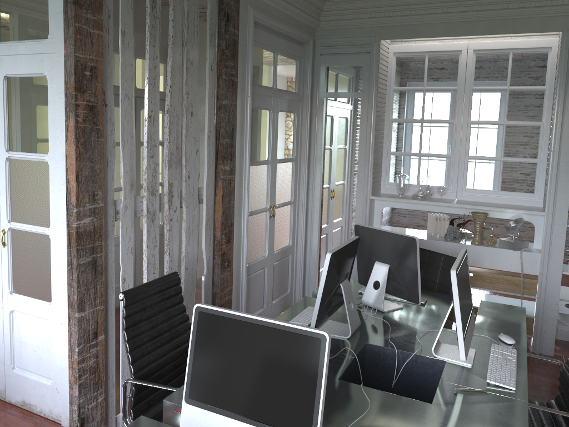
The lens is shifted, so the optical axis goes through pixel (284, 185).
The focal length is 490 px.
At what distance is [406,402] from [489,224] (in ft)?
21.1

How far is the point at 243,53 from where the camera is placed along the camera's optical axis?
3625 millimetres

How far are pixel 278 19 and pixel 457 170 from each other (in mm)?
2166

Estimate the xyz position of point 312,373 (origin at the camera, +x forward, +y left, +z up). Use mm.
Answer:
(1456, -81, -556)

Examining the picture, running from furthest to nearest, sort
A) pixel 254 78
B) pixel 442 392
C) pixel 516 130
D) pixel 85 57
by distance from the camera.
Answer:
1. pixel 516 130
2. pixel 254 78
3. pixel 85 57
4. pixel 442 392

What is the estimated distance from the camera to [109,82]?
8.32 feet

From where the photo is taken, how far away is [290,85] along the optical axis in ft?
14.9

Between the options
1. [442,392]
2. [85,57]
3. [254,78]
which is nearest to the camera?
[442,392]

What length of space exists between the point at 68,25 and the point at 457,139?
354cm

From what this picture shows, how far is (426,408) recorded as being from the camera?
1.94 metres

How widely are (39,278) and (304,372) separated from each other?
214 cm

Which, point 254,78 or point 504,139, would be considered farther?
point 504,139

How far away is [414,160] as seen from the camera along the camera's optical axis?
4.84 metres

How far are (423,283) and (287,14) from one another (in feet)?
8.12

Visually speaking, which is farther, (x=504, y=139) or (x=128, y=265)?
(x=504, y=139)

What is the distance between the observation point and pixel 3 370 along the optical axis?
124 inches

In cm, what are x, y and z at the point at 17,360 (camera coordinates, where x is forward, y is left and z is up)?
(310, 168, -110)

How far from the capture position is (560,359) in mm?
4078

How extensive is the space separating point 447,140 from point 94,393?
365 centimetres

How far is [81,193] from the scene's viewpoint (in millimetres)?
2381

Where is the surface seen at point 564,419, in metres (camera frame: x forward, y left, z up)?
(2.39, -1.36, -1.13)

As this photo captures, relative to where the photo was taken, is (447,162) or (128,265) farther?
(447,162)

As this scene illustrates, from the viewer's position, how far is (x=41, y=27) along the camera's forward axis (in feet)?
9.06
